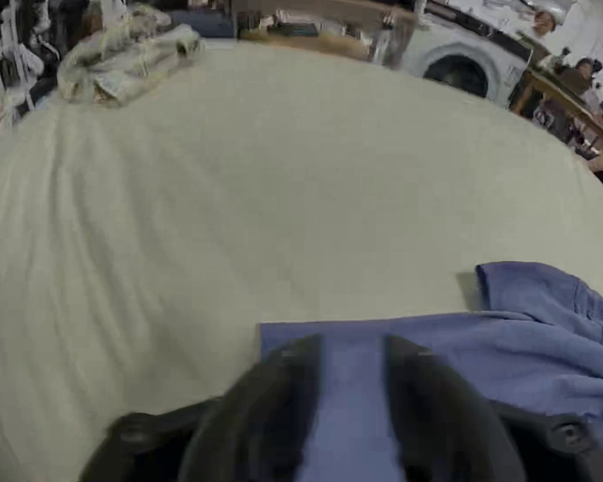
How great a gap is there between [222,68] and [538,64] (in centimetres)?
176.3

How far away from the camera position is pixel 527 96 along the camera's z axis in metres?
0.767

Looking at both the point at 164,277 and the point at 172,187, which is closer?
the point at 164,277

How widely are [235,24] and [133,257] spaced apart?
1.426m

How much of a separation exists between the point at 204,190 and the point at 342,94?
1.034 feet

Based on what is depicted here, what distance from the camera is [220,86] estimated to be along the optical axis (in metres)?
0.369

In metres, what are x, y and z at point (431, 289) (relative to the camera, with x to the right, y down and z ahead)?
(0.112, 0.044, 0.197)

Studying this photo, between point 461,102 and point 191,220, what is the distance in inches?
26.38

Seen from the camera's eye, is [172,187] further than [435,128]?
No

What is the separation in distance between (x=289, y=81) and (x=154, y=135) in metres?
0.264

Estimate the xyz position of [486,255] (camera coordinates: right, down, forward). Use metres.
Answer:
(0.198, 0.019, 0.223)

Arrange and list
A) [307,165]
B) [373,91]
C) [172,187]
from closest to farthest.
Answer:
[172,187] → [307,165] → [373,91]

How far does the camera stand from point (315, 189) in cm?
24.9

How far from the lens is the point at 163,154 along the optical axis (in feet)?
0.851

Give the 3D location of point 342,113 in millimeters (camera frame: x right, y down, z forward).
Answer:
(57, -195, 350)

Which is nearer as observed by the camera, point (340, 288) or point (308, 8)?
point (340, 288)

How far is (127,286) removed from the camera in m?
0.175

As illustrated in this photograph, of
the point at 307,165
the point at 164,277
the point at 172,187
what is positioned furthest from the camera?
the point at 307,165

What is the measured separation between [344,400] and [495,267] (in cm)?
18.3

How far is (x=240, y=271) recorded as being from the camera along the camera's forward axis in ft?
0.635

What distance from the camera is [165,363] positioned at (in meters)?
0.149

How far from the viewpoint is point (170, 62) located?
381 millimetres

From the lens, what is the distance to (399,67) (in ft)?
2.882
